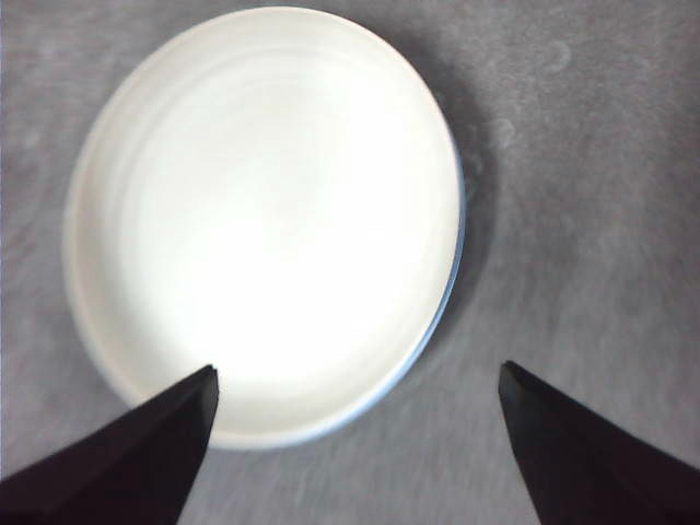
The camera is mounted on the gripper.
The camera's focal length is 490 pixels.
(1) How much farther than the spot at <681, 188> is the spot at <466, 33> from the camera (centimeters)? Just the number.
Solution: 4.3
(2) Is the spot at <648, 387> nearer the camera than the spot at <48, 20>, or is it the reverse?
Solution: spot at <648, 387>
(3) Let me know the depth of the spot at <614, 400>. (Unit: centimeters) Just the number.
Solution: 20.2
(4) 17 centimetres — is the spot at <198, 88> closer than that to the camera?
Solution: No
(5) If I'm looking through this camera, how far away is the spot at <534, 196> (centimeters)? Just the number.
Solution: 22.6
